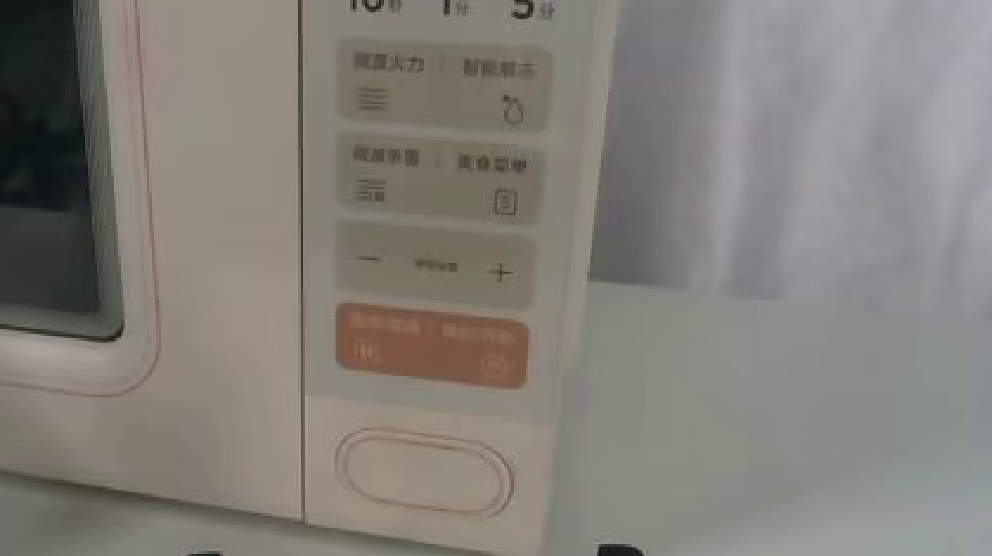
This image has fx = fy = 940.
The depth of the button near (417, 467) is 30 cm.
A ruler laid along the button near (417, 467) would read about 6 cm.
